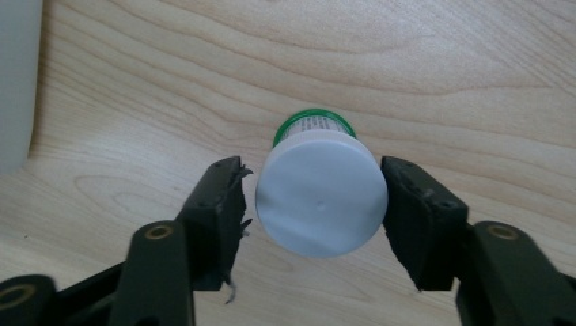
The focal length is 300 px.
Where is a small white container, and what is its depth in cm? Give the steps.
Location: (322, 189)
Edges: (265, 163), (385, 210)
Apparent size = sqrt((385 - 265)^2 + (210 - 163)^2) = 129 px
True size ≈ 3.7 cm
Depth = focal length * true size / apparent size = 300 * 3.7 / 129 = 8.6 cm
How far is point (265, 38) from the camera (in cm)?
12.4
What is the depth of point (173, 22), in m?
0.123
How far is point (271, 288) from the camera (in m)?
0.169
